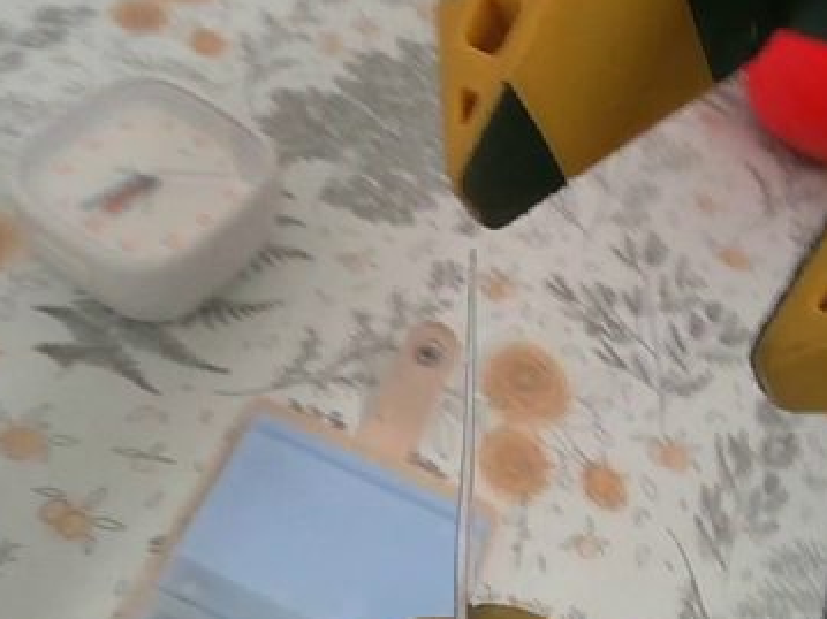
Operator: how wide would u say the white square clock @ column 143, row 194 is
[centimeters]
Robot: approximately 9.5cm
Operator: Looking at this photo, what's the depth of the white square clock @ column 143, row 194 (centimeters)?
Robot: approximately 36.0cm
